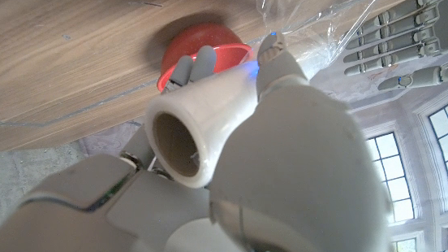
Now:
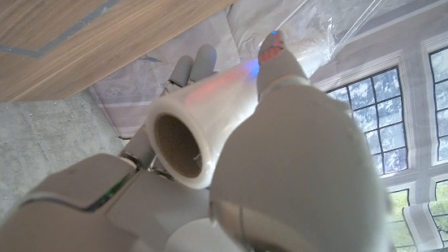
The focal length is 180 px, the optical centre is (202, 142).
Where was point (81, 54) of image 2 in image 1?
[78, 122]
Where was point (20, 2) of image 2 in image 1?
[43, 104]
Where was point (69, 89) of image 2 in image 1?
[61, 141]
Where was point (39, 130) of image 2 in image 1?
[25, 175]
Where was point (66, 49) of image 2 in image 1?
[67, 121]
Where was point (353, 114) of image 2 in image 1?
hidden
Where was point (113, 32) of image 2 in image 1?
[106, 111]
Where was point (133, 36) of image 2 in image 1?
[122, 112]
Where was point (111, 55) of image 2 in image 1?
[102, 122]
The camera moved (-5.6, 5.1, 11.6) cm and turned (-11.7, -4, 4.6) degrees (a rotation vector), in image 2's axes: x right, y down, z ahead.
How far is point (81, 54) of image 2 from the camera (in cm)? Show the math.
In image 1: (78, 122)
Lens distortion: small, but non-square pixels can throw off triangulation
Depth ~ 39.9 cm
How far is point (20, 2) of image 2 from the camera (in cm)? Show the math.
In image 1: (43, 104)
Lens distortion: small, but non-square pixels can throw off triangulation
Depth ~ 22.7 cm
